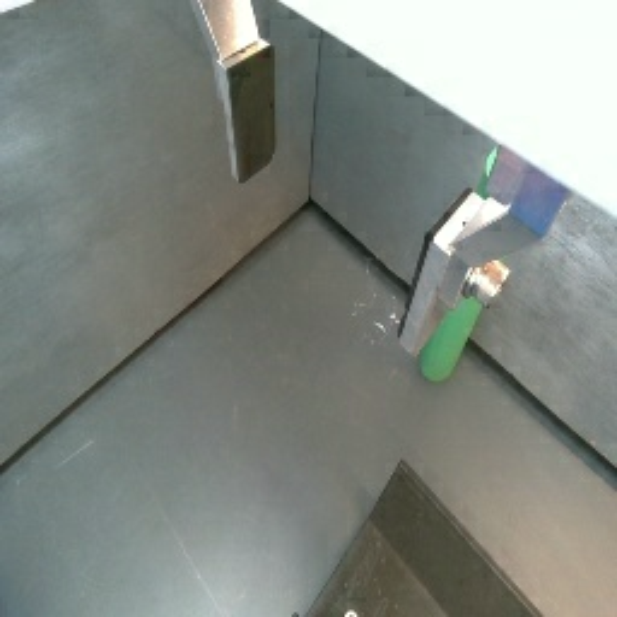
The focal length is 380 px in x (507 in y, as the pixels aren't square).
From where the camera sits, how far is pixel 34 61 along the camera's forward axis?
279 mm

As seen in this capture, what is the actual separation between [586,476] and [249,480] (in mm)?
252

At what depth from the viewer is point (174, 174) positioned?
13.16 inches

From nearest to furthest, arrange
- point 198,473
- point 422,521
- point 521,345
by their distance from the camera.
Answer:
point 422,521
point 198,473
point 521,345

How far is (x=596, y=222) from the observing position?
0.283 meters

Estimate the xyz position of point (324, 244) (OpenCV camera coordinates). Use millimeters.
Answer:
(24, -51, 389)

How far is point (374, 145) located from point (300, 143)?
0.260 ft

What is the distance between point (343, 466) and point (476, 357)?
0.140 meters

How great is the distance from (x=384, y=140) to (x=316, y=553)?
0.924 ft

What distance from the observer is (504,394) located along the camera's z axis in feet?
1.022

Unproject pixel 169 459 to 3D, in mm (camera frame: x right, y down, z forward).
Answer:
(-100, 84, 286)

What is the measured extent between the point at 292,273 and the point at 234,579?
0.675ft

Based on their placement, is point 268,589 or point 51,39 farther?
point 51,39

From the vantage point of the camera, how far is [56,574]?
0.249m

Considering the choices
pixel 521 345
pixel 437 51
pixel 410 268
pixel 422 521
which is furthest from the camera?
pixel 410 268

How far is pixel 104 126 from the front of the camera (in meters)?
0.304

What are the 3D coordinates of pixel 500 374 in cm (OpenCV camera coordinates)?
(16.9, 4.1, 32.0)

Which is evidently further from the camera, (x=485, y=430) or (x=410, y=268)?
(x=410, y=268)

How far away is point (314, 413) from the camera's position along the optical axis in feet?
0.997

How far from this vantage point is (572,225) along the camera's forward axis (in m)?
0.290

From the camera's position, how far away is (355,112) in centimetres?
38.5

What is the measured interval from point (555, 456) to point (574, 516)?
0.109 ft

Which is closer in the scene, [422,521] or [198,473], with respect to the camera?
[422,521]
